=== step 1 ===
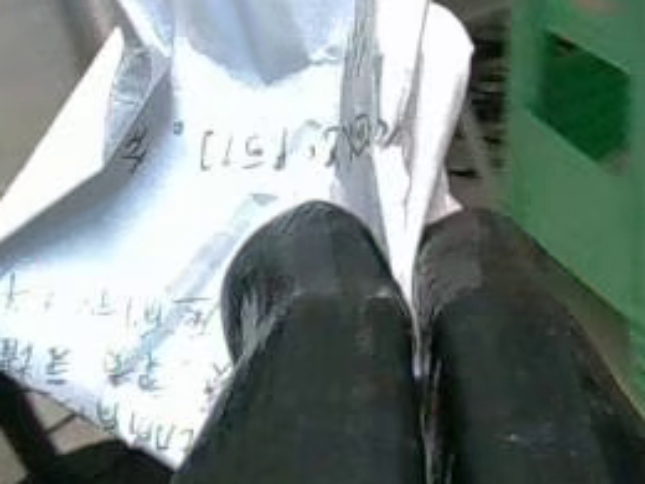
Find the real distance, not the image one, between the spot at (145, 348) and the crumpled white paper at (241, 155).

about 1.1 inches

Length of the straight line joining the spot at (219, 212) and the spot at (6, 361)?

about 1.3 inches

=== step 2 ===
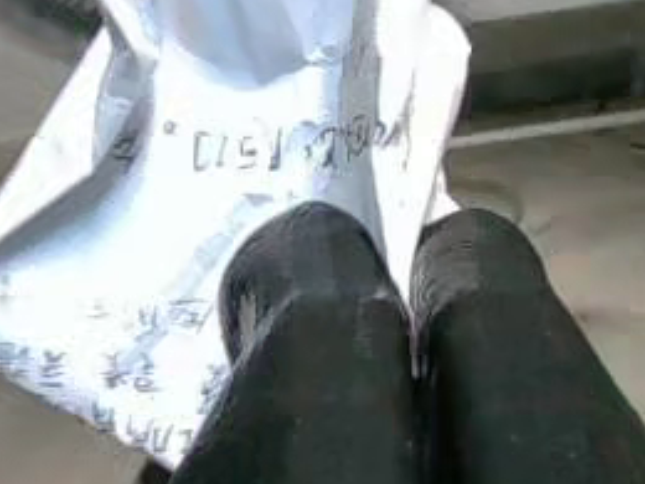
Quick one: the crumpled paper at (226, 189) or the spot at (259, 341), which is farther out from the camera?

the crumpled paper at (226, 189)

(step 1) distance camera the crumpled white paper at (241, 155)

about 5.1 inches

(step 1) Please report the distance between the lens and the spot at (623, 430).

about 2.6 inches

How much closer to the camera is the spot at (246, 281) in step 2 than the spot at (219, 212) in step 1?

1.5 inches

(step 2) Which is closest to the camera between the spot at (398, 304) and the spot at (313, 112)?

the spot at (398, 304)

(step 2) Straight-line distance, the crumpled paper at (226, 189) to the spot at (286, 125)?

about 0.4 inches

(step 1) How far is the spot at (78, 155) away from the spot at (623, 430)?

about 3.4 inches

